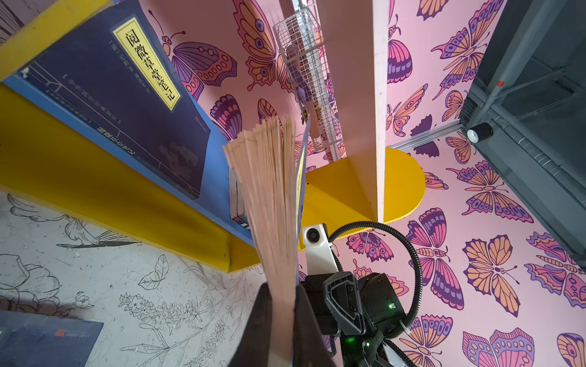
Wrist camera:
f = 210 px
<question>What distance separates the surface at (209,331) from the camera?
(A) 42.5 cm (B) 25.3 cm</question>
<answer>(A)</answer>
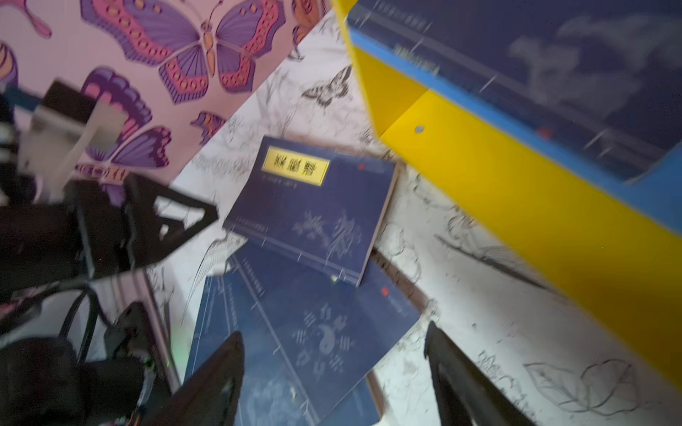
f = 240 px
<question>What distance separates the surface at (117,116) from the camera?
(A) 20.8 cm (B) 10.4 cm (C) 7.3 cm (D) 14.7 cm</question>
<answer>(A)</answer>
